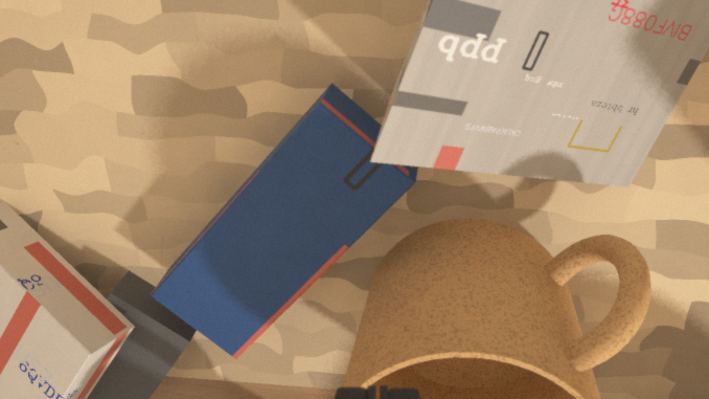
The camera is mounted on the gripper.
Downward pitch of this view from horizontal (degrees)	63°
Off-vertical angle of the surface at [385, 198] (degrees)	90°
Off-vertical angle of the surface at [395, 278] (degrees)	2°
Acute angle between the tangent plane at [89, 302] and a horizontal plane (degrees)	90°
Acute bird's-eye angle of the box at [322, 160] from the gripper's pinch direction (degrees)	50°
